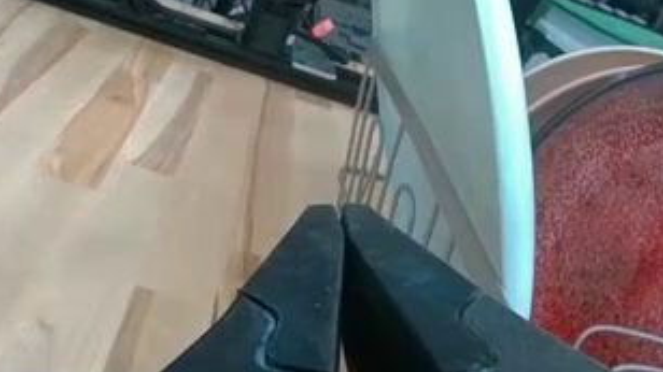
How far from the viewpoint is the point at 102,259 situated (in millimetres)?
383

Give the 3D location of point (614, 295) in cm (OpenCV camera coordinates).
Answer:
(14.2, 5.5, 37.0)

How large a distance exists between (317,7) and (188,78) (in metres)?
0.175

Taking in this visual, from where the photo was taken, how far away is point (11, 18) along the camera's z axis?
25.23 inches

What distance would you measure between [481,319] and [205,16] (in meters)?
0.826

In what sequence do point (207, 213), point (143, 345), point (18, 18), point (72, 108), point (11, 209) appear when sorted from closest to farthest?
1. point (143, 345)
2. point (11, 209)
3. point (207, 213)
4. point (72, 108)
5. point (18, 18)

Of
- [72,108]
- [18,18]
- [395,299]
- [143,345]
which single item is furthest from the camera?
[18,18]

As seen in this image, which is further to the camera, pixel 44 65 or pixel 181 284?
pixel 44 65

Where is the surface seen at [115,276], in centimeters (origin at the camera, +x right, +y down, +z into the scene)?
(-11.6, 4.8, 37.6)

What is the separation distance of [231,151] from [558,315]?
0.291 meters

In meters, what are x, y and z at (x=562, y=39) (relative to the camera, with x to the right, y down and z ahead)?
(0.170, -0.108, 0.518)

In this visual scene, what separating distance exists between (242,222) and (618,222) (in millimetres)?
232

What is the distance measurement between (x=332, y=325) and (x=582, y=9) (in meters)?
0.542

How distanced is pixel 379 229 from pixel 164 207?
375mm

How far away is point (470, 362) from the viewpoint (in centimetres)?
6.4

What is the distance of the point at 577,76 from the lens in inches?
15.41

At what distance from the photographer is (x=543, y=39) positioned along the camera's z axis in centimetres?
55.9

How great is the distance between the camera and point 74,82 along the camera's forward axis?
0.565 m

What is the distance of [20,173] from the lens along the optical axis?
0.424 m

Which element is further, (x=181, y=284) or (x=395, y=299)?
(x=181, y=284)

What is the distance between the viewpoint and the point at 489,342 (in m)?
0.068

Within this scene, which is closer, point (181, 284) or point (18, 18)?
point (181, 284)

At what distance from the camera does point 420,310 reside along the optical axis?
0.242 ft
